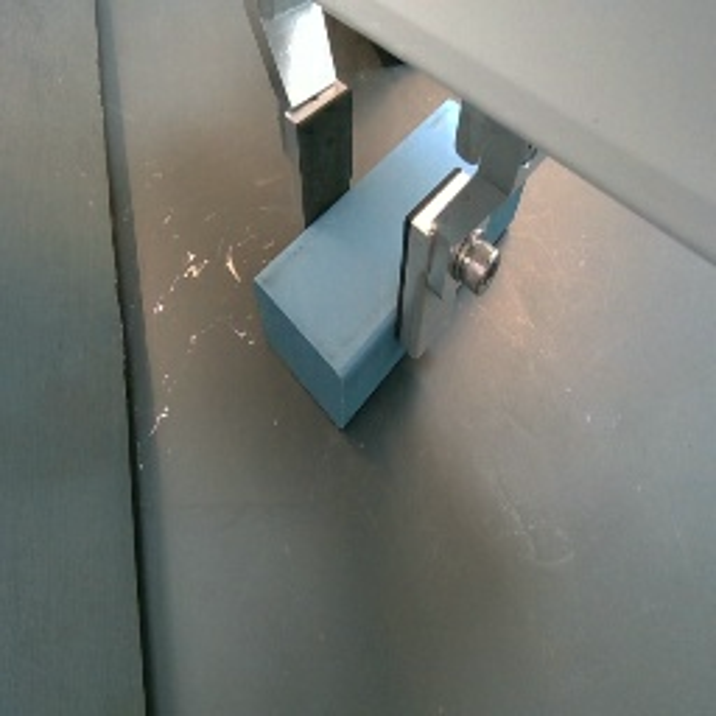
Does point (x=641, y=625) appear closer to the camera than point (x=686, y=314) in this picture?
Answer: yes
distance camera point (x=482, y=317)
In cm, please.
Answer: 16.3
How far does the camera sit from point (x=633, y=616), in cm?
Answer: 12.2
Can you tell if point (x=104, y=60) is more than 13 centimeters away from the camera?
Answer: yes
